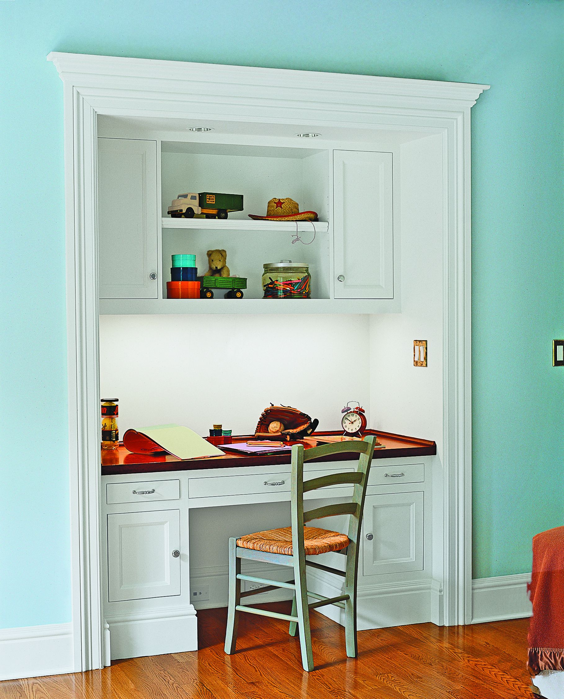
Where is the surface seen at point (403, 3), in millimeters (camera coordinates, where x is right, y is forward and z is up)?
(547, 3510, 1564)

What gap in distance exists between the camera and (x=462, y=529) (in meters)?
3.58

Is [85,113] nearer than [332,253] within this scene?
Yes

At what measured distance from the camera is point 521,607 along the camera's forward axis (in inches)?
145

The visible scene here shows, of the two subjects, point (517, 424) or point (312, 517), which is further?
point (517, 424)

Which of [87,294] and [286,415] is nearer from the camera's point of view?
[87,294]

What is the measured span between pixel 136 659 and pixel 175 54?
2.49 meters

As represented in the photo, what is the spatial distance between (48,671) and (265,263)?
206cm

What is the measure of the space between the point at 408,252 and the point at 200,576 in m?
1.88

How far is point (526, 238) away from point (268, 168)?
1321 millimetres

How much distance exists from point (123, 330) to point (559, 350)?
2.10m

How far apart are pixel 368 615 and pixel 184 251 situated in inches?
75.4

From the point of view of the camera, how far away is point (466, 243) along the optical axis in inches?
140

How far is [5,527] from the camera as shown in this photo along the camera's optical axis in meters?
3.06

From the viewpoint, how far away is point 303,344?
4.06 metres

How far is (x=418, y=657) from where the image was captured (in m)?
3.19

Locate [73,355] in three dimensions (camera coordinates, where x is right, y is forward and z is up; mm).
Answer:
(-827, 3082, -24)

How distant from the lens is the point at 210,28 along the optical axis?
325cm

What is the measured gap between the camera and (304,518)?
3.05m

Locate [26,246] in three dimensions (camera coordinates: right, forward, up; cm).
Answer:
(-100, 305, 41)

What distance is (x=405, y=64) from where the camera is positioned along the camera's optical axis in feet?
11.5
